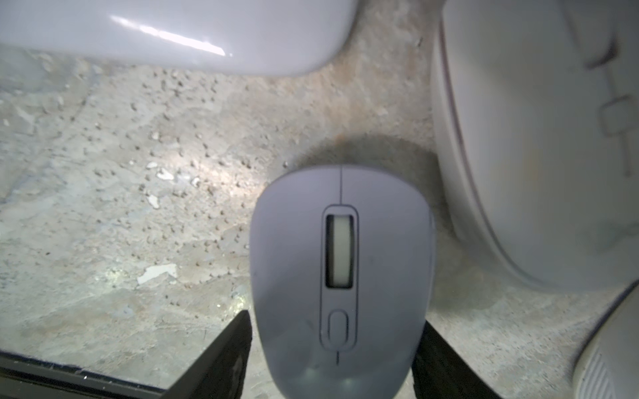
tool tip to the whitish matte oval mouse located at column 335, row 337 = 0.03 m
